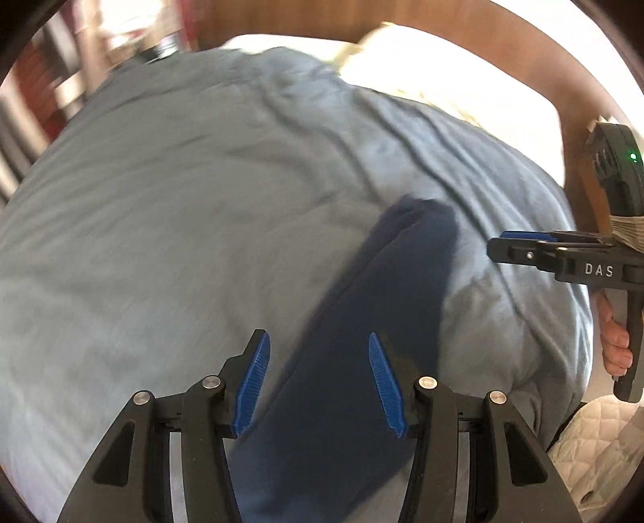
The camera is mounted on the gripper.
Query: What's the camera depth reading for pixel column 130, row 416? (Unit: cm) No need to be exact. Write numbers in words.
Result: six centimetres
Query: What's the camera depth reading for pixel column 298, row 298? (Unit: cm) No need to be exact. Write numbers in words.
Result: twenty-nine centimetres
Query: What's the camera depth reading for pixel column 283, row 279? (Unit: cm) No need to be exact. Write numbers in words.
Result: twenty-nine centimetres
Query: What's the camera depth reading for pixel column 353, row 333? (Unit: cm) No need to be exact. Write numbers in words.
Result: twenty-seven centimetres
